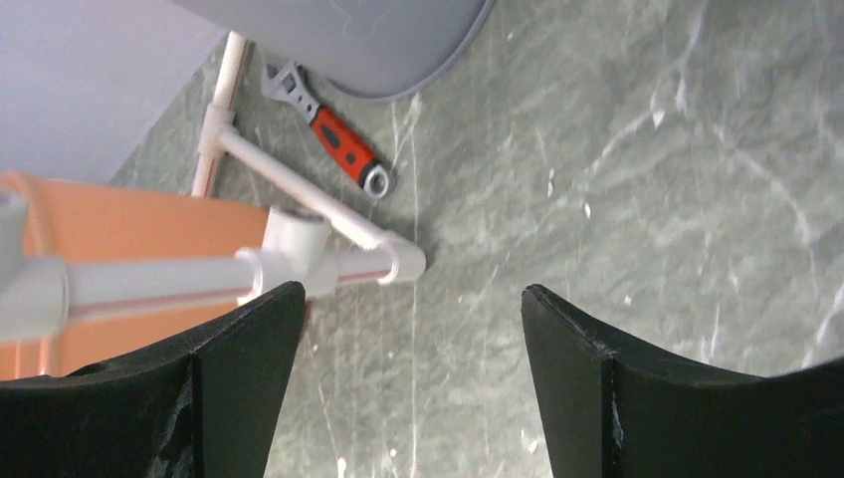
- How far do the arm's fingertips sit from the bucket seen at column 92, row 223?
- 12.5 inches
